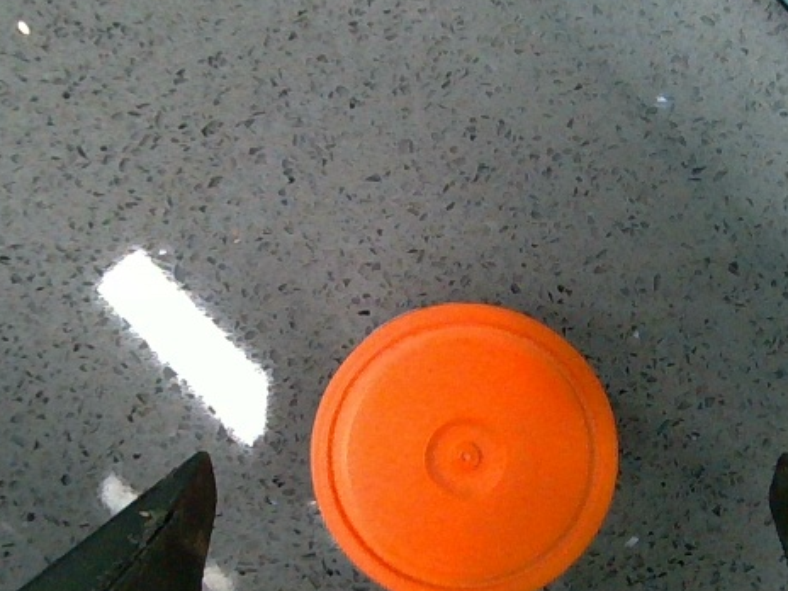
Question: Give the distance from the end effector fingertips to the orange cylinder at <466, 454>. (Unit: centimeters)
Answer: 0.4 centimeters.

